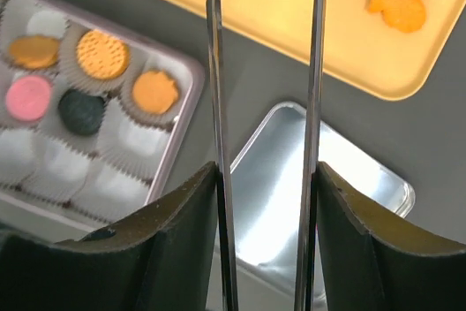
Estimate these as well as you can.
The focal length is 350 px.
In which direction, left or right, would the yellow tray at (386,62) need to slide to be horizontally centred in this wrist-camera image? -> left
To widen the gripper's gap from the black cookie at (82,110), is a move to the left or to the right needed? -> right
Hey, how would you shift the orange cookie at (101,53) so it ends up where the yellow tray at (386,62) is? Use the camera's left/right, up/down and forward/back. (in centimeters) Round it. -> right by 28cm; down by 0cm; forward by 2cm
